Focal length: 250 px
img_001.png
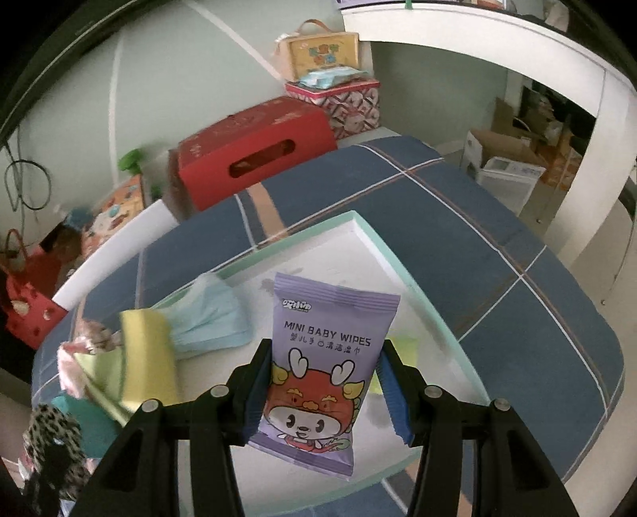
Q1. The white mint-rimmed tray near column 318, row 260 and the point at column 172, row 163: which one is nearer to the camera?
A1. white mint-rimmed tray near column 318, row 260

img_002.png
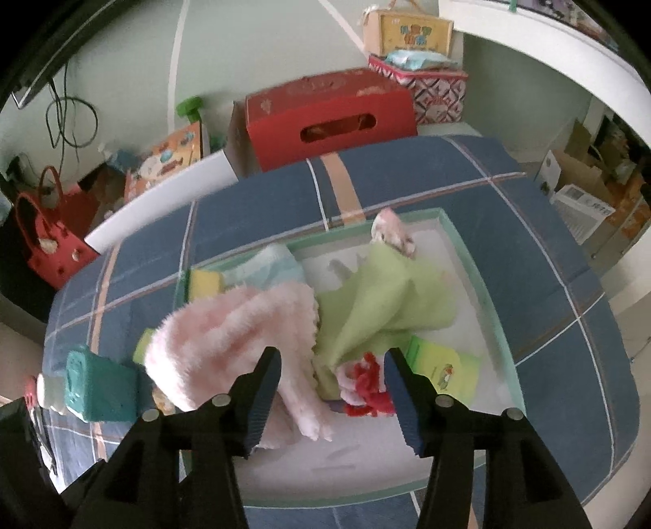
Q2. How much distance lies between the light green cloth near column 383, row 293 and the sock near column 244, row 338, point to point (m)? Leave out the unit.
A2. 0.097

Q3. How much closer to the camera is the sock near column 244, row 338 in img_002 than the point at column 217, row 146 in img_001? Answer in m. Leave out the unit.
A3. 0.272

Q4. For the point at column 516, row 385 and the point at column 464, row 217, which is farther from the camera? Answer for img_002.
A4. point at column 464, row 217

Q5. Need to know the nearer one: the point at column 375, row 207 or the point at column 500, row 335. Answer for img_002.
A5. point at column 500, row 335

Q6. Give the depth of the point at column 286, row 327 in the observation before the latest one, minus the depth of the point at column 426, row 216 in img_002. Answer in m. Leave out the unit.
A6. -0.134

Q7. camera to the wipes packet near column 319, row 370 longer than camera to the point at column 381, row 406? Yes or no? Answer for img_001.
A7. No.

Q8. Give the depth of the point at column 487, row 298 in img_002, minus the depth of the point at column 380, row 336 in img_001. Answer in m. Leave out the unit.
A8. 0.085

